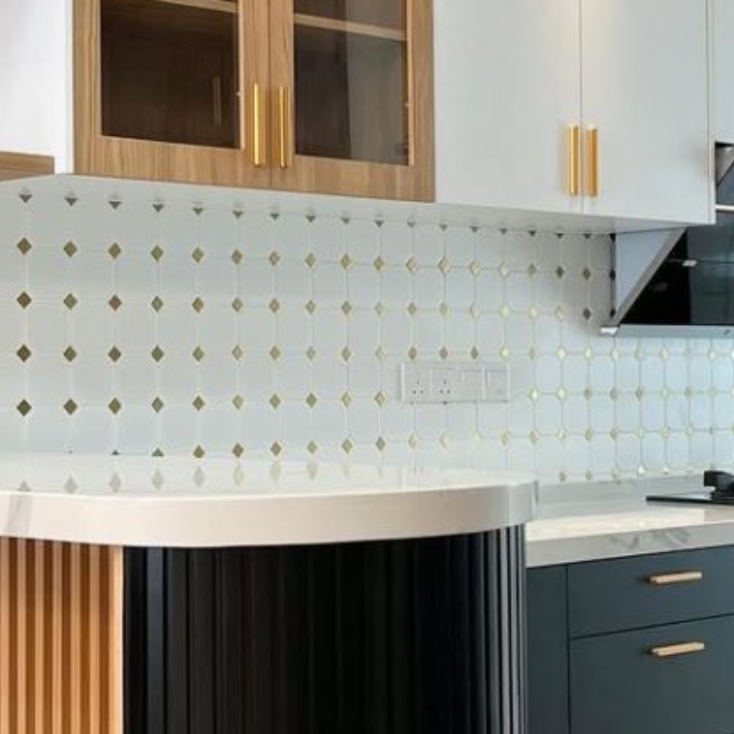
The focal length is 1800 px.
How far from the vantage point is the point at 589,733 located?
3.24 meters

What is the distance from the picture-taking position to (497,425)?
12.8ft

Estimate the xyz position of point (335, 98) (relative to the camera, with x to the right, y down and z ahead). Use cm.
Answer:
(-6, -47, 313)

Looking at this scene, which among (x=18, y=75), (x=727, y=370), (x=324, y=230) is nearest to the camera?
(x=18, y=75)

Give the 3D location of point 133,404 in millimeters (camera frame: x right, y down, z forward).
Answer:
(-425, 67, 3297)

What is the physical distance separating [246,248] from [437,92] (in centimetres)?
49

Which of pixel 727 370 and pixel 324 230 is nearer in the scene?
pixel 324 230

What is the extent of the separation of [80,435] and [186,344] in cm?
29

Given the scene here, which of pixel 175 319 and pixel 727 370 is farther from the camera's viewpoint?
pixel 727 370

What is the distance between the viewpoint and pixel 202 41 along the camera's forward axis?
2.93 m

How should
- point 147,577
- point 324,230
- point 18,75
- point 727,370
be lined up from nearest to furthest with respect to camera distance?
point 147,577, point 18,75, point 324,230, point 727,370

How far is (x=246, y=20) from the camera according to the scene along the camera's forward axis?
2.97 metres

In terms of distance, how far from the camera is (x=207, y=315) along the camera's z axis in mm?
3418

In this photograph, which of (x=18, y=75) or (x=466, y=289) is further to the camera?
(x=466, y=289)

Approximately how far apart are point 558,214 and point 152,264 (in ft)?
2.72

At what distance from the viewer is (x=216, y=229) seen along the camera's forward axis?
11.3 feet

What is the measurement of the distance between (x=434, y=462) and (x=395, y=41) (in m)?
0.96

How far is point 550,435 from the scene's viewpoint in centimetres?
402

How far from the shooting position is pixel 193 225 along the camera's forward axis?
340 cm

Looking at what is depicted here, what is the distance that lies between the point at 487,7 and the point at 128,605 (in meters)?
1.82

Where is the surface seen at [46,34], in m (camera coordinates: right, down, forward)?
(-0.50, -0.52, 2.81)

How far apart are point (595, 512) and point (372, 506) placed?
200 centimetres

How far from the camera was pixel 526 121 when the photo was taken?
3454 millimetres
